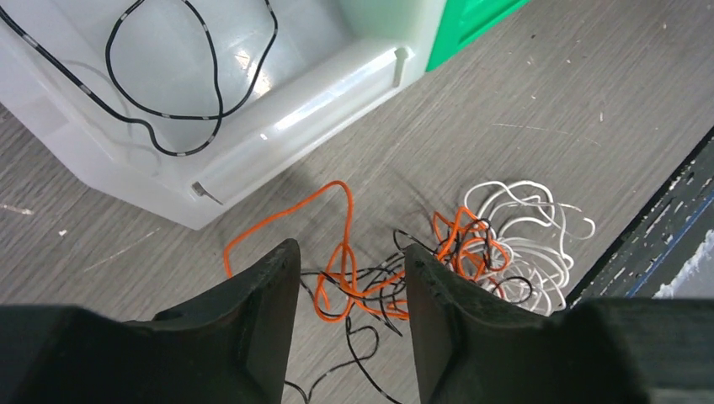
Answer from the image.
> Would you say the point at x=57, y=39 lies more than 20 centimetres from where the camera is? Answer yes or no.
no
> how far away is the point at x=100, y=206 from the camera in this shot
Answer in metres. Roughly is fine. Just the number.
0.16
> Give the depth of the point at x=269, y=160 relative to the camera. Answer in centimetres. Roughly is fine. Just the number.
14
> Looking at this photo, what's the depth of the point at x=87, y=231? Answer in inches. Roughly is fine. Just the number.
6
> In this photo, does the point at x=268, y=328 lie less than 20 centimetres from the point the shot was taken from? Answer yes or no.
yes
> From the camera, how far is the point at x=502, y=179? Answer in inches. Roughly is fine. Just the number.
10
